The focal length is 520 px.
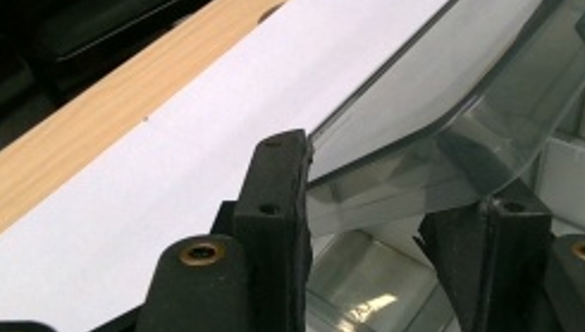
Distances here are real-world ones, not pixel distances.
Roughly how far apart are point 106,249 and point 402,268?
14.0 centimetres

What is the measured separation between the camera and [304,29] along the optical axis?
34.4cm

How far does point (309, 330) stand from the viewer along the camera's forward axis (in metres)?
0.20

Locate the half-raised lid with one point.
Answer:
[473, 68]

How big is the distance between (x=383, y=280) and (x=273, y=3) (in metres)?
0.29

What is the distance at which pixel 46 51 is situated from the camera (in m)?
0.94

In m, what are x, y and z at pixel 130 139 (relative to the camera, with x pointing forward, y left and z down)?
(0.307, 0.092, -0.015)

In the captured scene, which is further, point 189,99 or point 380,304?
point 189,99

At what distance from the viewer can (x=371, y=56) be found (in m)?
0.31

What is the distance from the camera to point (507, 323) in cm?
7.9

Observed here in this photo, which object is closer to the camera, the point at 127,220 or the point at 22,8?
the point at 127,220

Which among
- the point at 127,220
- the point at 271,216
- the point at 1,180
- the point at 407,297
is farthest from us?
the point at 1,180

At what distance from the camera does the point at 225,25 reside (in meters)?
0.42

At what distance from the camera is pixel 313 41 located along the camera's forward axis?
0.33 m

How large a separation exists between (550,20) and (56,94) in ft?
3.37

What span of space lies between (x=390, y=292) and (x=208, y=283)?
147mm

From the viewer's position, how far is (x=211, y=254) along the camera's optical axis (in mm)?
74

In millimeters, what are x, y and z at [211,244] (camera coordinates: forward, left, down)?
(74, 11, 11)
